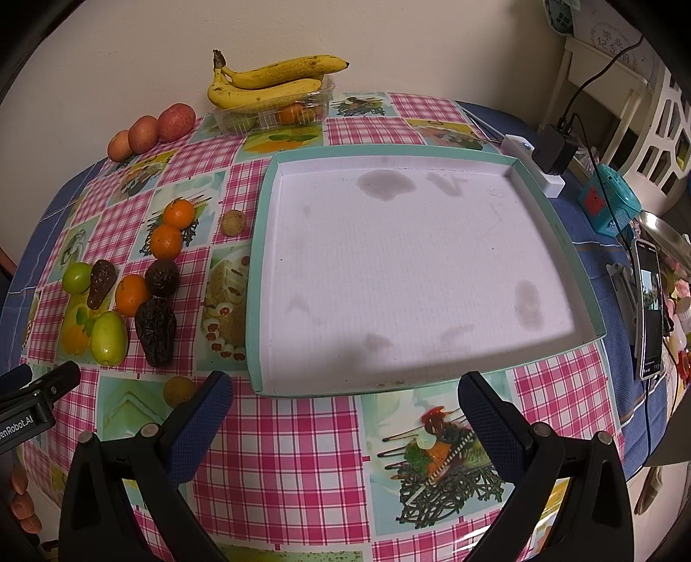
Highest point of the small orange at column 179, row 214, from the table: 29 mm
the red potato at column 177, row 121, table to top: 59 mm
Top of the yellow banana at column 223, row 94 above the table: 87 mm
